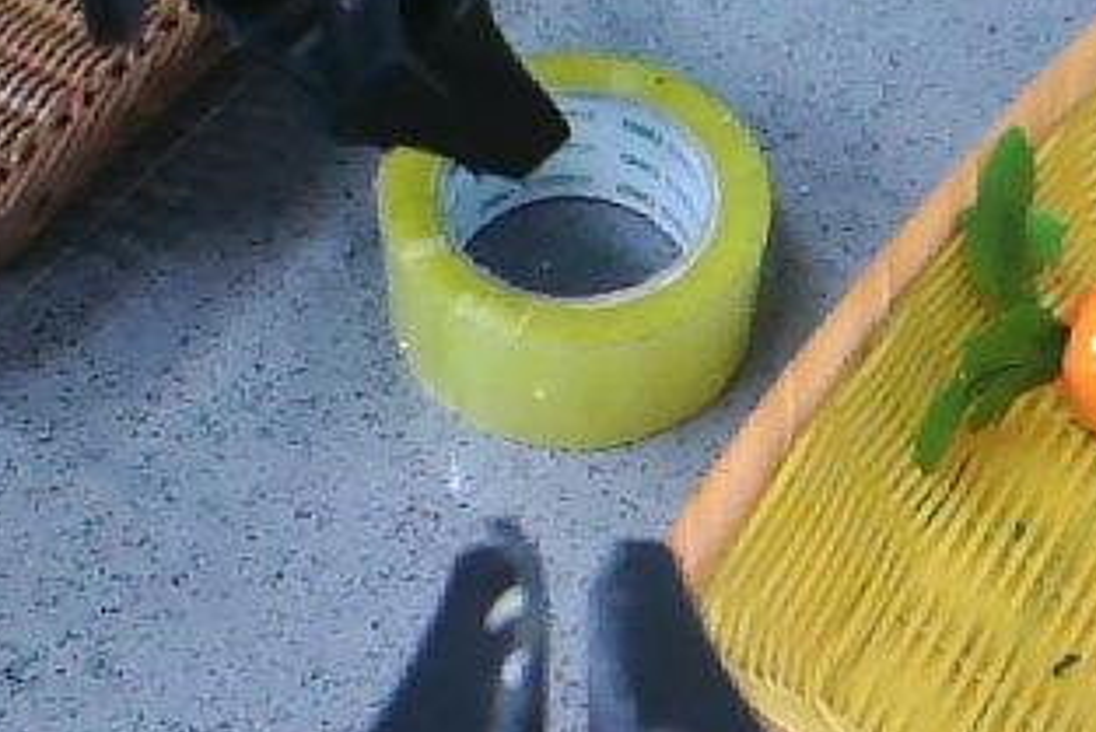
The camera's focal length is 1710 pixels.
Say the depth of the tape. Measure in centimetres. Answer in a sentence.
The tape appears at a camera distance of 45.7 cm.
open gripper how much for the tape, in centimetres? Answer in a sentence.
Width-wise, the tape comes in at 10.4 cm.
